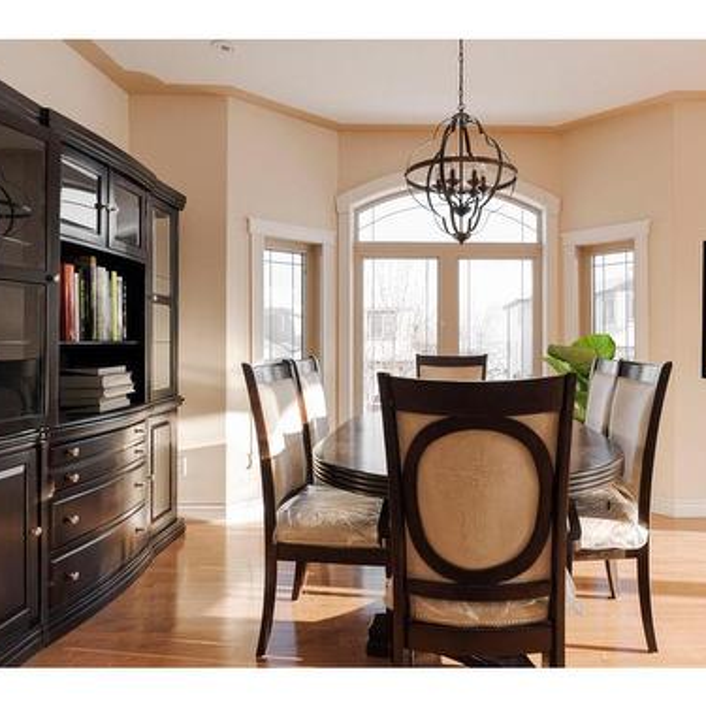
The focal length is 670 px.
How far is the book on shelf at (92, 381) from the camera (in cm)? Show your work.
Edge pixels: (60, 383), (132, 380)
Actual span ≈ 33.2 cm
Apparent span = √((132 − 60)² + (383 − 380)²) = 72 px
Depth = focal length × actual span / apparent span = 670 × 33.2 / 72 = 308.9 cm
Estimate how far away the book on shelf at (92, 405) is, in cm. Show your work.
Edge pixels: (62, 409), (130, 402)
Actual span ≈ 31.6 cm
Apparent span = √((130 − 62)² + (409 − 402)²) = 68 px
Depth = focal length × actual span / apparent span = 670 × 31.6 / 68 = 311.4 cm
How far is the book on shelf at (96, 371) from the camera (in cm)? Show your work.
Edge pixels: (61, 373), (128, 369)
Actual span ≈ 31.2 cm
Apparent span = √((128 − 61)² + (373 − 369)²) = 67 px
Depth = focal length × actual span / apparent span = 670 × 31.2 / 67 = 312.0 cm
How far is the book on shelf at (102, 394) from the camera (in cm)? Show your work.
Edge pixels: (61, 397), (134, 393)
Actual span ≈ 33.7 cm
Apparent span = √((134 − 61)² + (397 − 393)²) = 73 px
Depth = focal length × actual span / apparent span = 670 × 33.7 / 73 = 309.3 cm
